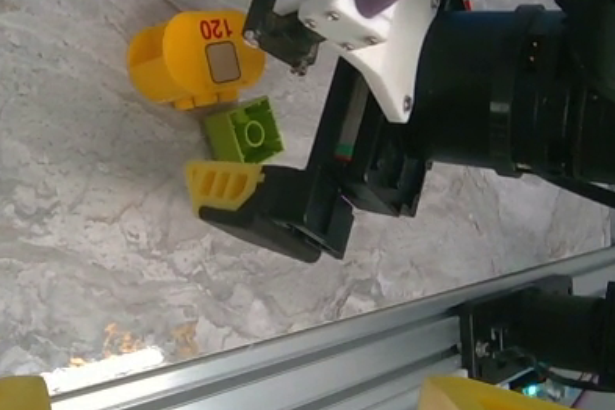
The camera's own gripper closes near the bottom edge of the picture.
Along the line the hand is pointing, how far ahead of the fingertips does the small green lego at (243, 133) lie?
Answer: 22.3 cm
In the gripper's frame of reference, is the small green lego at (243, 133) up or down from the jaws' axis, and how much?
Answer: 4.3 cm down
